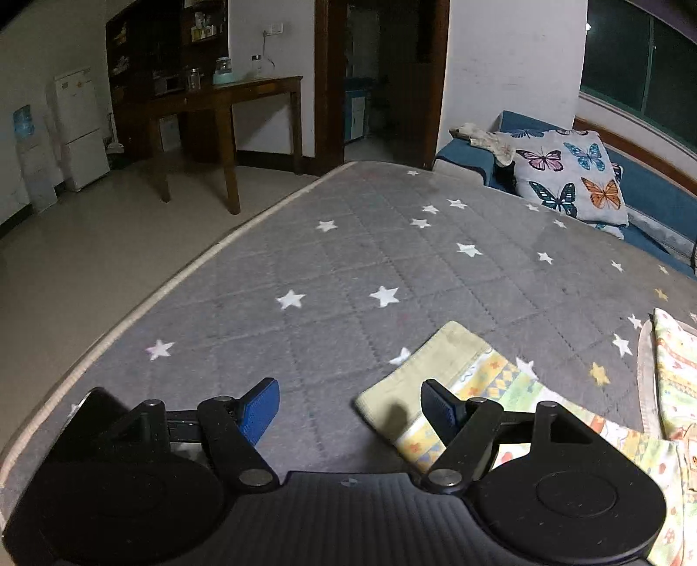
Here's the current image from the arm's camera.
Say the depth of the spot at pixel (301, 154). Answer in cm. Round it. around 224 centimetres
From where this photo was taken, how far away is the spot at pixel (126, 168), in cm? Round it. around 288 centimetres
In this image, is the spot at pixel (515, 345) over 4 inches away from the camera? yes
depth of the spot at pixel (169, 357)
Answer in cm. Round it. around 22 centimetres
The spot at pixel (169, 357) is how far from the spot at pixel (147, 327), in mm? around 47 millimetres
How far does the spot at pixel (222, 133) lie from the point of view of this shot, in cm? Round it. around 150 centimetres
